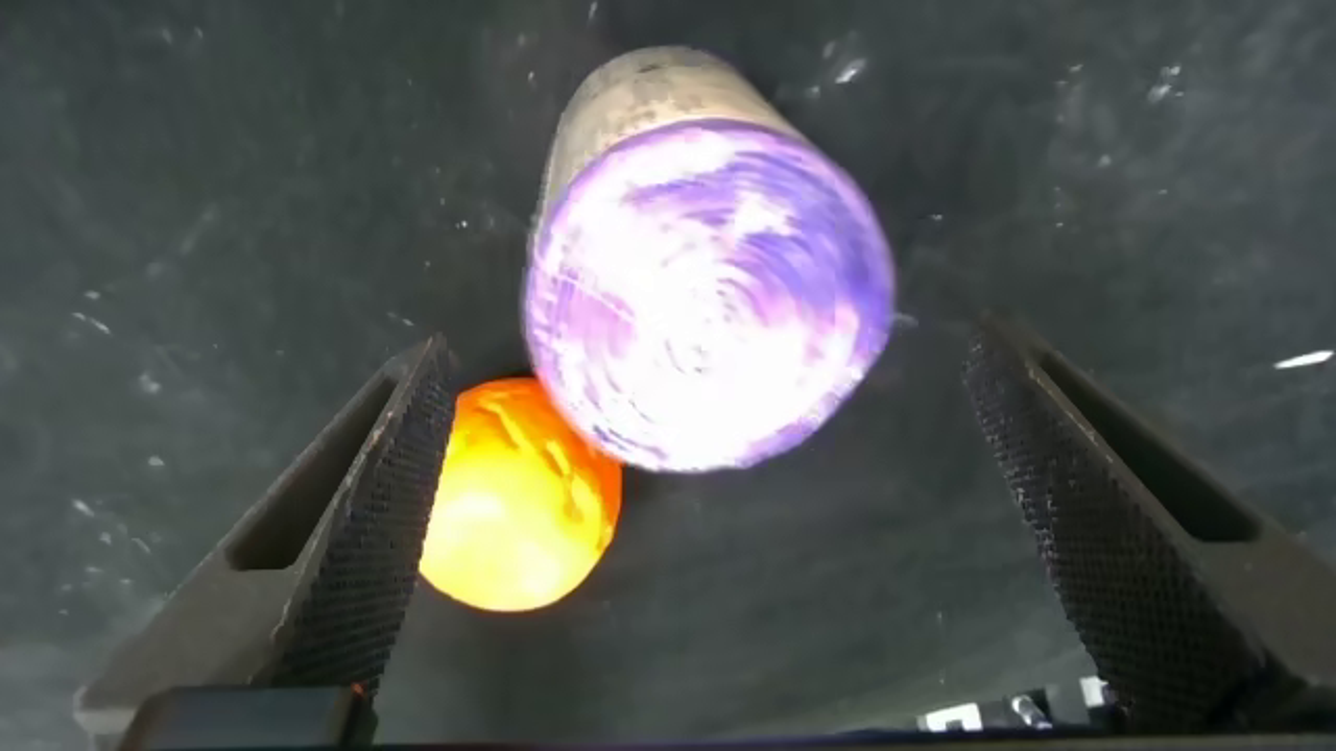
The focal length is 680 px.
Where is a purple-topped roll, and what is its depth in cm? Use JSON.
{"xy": [706, 284], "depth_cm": 10.5}
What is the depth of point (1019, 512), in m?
0.300
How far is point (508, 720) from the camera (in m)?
0.342
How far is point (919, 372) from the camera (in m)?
0.255
